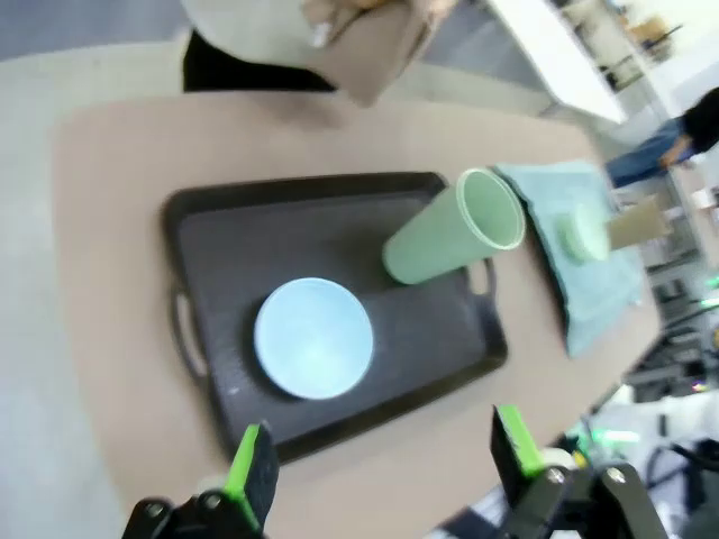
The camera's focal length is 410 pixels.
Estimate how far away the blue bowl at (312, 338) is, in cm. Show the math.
Physical size ≈ 12.3 cm
Edge pixels: (313, 277), (313, 400)
Apparent size = 400 - 277 = 123 px
Distance = focal length * physical size / apparent size = 410 * 12.3 / 123 = 41.0 cm
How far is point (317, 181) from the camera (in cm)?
50.0
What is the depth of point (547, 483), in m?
0.087
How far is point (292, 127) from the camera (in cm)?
53.5
